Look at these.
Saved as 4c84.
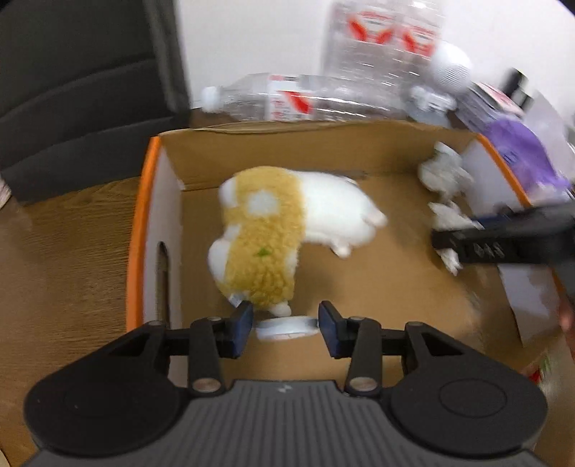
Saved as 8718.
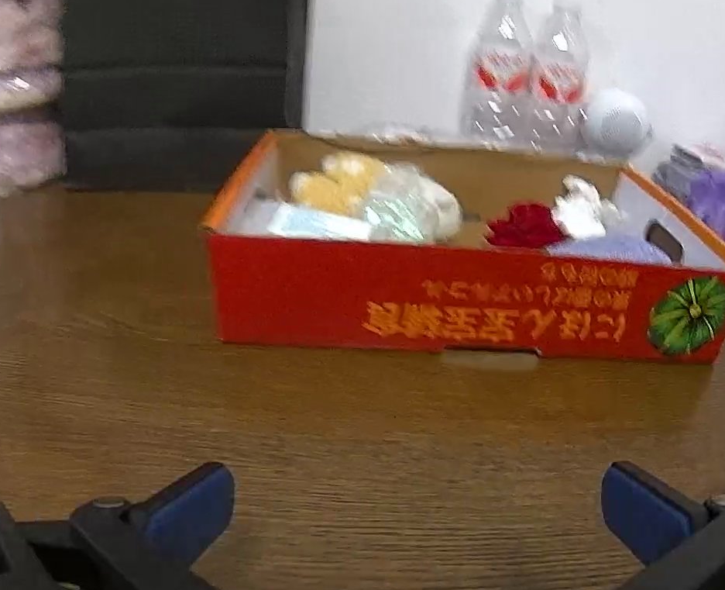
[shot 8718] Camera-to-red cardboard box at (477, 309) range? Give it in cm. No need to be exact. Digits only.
32
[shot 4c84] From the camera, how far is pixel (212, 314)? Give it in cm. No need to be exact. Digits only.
19
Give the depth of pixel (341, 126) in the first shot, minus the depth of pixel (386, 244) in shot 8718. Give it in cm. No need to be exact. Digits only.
-10
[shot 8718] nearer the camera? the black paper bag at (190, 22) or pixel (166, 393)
pixel (166, 393)
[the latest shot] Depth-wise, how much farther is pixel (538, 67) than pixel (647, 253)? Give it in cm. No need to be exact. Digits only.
18
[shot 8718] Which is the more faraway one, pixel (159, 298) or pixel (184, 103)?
pixel (184, 103)
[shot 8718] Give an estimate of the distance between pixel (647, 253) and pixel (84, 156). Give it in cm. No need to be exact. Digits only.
55
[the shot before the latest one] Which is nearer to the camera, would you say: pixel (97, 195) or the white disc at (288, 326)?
white disc at (288, 326)
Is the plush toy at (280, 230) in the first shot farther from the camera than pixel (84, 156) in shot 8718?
no
